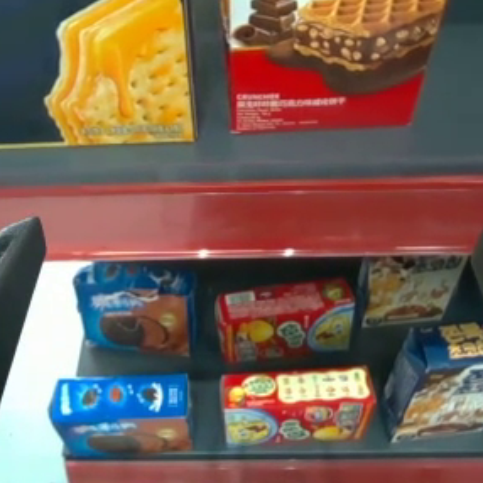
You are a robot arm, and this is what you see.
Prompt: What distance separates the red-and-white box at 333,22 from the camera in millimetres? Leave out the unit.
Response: 229

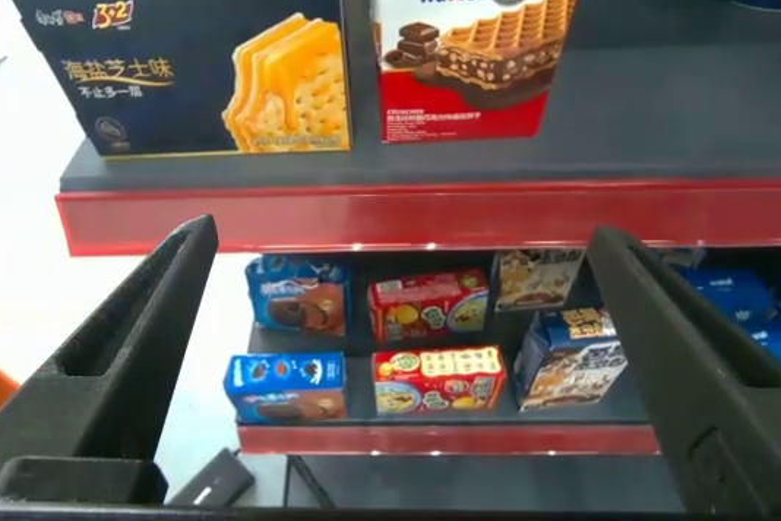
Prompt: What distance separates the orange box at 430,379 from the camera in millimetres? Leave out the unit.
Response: 532

